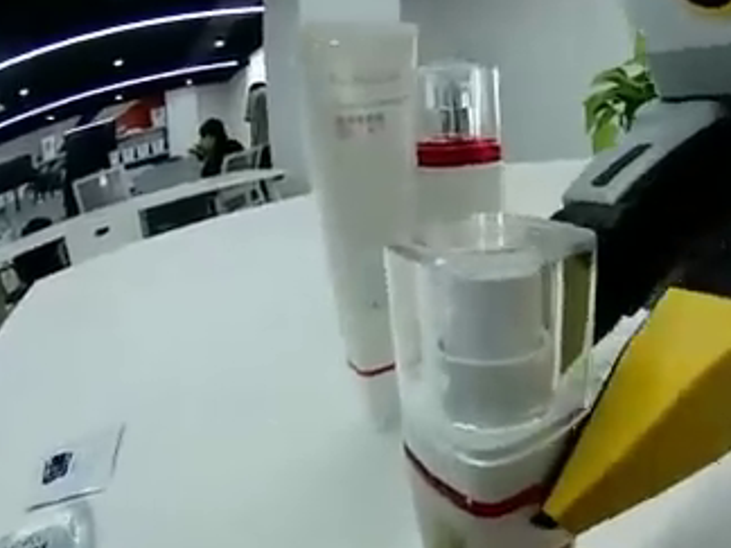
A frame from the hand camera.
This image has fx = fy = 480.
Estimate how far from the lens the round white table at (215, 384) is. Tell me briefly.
Roughly 294 mm.
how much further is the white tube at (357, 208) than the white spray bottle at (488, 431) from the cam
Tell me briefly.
by 123 mm
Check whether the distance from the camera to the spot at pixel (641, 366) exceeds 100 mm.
no
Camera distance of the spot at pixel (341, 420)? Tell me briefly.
Somewhere near 236 mm.
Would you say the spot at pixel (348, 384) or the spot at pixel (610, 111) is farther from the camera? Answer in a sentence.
I think the spot at pixel (610, 111).
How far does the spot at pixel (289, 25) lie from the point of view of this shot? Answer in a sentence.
It's roughly 2660 mm from the lens.
